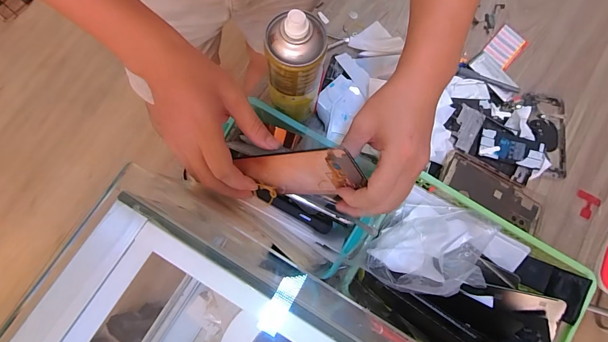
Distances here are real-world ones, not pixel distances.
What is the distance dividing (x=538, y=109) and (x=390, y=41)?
0.266 meters

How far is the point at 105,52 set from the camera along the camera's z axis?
1.336m

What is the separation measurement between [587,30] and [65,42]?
1.678 meters

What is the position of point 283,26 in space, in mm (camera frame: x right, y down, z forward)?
(-20, -136, 309)

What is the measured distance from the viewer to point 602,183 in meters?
0.527

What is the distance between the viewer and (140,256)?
17.7 cm

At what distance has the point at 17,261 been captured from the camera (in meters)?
1.180

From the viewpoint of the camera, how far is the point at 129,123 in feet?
4.272

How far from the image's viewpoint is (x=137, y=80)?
68.9cm

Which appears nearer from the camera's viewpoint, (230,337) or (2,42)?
(230,337)

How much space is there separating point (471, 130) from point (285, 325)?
1.465 feet

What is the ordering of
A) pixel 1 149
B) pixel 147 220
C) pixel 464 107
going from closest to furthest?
pixel 147 220, pixel 464 107, pixel 1 149

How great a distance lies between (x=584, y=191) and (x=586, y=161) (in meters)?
0.052

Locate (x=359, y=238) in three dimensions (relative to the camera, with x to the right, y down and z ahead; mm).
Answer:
(70, 85, 413)

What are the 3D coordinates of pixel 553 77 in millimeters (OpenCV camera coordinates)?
(425, -159, 556)

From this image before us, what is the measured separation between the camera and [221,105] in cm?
31.2

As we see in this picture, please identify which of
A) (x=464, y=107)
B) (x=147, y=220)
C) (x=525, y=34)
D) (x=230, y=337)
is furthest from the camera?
(x=525, y=34)

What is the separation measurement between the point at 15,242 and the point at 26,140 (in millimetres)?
385

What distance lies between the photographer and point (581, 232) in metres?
0.503

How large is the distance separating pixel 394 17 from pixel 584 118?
0.362 metres

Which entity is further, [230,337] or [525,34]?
[525,34]

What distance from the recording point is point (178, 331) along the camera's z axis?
44.6 centimetres

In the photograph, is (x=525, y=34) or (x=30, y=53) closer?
(x=525, y=34)
